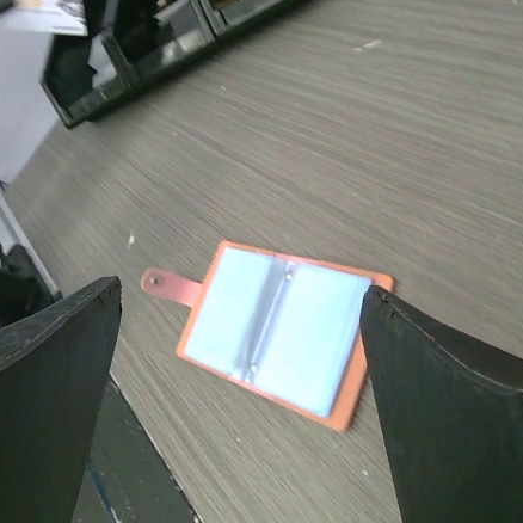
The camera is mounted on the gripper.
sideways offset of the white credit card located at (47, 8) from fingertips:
18.3 cm to the left
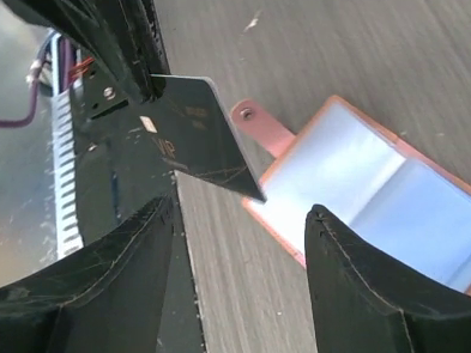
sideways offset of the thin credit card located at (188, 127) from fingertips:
2.0 cm to the left
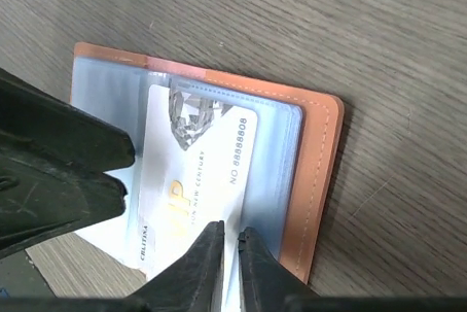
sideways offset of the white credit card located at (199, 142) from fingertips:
1.2 cm to the left
